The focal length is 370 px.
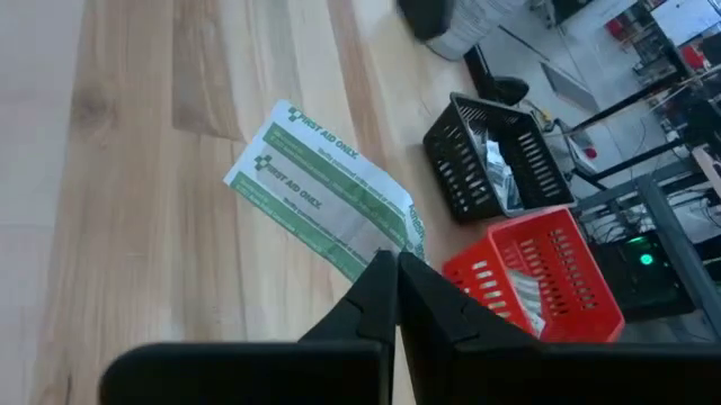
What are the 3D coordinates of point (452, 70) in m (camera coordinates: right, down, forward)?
(0.113, -0.166, 0.454)

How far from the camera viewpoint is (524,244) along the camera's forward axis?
362 mm

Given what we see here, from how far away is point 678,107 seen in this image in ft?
8.465

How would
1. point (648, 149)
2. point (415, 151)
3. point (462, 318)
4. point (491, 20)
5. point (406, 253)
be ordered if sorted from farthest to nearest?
point (648, 149), point (491, 20), point (415, 151), point (406, 253), point (462, 318)

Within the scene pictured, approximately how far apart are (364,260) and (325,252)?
13 millimetres

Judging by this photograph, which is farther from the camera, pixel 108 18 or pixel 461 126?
pixel 461 126

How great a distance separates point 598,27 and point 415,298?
19.579 feet

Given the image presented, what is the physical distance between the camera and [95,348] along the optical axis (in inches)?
5.51

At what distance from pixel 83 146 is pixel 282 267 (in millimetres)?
110

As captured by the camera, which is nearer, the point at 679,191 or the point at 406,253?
the point at 406,253

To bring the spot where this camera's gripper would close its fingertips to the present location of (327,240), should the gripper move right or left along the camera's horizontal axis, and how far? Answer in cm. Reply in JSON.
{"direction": "left", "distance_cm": 2.1}

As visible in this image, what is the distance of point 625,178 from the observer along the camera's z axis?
2958 millimetres

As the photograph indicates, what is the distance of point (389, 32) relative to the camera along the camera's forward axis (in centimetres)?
39.4

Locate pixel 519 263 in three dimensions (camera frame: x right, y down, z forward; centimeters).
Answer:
(15.5, 5.9, 35.7)

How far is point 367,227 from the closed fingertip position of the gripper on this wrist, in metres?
0.015

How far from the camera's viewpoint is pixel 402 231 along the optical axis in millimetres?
114

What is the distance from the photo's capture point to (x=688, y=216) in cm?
260.9

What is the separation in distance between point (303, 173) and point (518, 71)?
3673 mm

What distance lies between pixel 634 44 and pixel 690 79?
7.871 feet

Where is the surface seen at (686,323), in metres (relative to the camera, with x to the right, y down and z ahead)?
(2.233, 0.821, 2.494)

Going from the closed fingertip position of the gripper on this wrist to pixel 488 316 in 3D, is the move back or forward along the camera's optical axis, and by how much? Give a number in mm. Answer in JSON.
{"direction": "back", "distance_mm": 42}

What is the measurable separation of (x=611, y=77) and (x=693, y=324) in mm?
3213

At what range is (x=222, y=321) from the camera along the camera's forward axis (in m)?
0.172

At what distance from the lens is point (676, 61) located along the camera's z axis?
2597 mm

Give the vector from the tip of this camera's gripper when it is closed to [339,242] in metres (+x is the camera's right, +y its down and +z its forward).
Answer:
(-0.017, -0.006, 0.006)

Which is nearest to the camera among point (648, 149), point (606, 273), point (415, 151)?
point (415, 151)

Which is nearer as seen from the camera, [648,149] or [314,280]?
[314,280]
